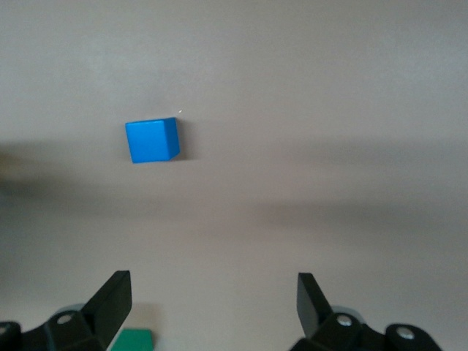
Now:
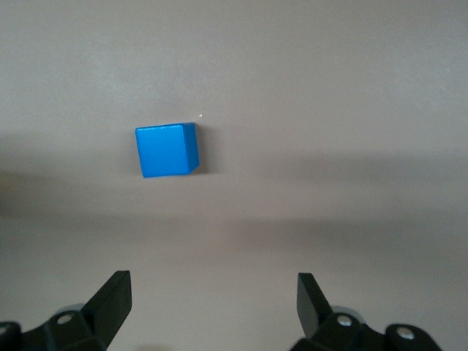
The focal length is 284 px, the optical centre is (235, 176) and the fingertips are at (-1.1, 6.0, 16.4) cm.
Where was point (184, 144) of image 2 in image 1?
[165, 136]
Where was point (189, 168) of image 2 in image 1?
[170, 155]
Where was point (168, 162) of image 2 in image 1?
[153, 151]
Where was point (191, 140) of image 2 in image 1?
[172, 132]
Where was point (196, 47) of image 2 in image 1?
[176, 54]
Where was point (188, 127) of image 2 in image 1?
[169, 122]
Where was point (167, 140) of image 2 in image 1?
[151, 133]
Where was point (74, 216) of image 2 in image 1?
[75, 197]
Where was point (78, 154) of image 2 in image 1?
[77, 144]
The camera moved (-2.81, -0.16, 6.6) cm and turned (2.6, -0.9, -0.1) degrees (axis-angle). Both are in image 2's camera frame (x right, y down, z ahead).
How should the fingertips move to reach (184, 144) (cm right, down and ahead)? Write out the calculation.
Same point in image 1: (165, 136)
Lens distortion: small
With the camera's turn undone = (165, 136) rotated by (-2.6, 0.9, 0.1) degrees = (170, 149)
Parallax in x = 170 - 184 = -14 px
Pixels from centre = 170 - 235 = -65 px
Depth = (focal length * move right - pixels from centre * move ahead) / parallax = (284 * (-2.81) - (-65) * 6.6) / (-14) = (-798.04 - (-429)) / (-14) = -369.04 / (-14) = 26.4 cm
Right of the camera = (x - centre x) * depth / focal length = (184 - 235) * 26.4 / 284 = -4.7 cm
Down from the camera = (y - centre y) * depth / focal length = (144 - 176) * 26.4 / 284 = -3.0 cm
Offset = (right, down, depth) - fingertips = (-4.7, -3.0, 26.4) - (-1.1, 6.0, 16.4) = (-3.6, -9.0, 10.0) cm
Between the fingers? no
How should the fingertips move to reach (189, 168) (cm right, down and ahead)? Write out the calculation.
Same point in image 1: (170, 155)
Lens distortion: small
With the camera's turn undone = (170, 155) rotated by (-2.6, 0.9, 0.1) degrees = (175, 168)
Parallax in x = 175 - 189 = -14 px
Pixels from centre = 175 - 235 = -60 px
Depth = (focal length * move right - pixels from centre * move ahead) / parallax = (284 * (-2.81) - (-60) * 6.6) / (-14) = (-798.04 - (-396)) / (-14) = -402.04 / (-14) = 28.7 cm
Right of the camera = (x - centre x) * depth / focal length = (189 - 235) * 28.7 / 284 = -4.6 cm
Down from the camera = (y - centre y) * depth / focal length = (168 - 176) * 28.7 / 284 = -0.8 cm
Offset = (right, down, depth) - fingertips = (-4.6, -0.8, 28.7) - (-1.1, 6.0, 16.4) = (-3.5, -6.8, 12.3) cm
Between the fingers? no
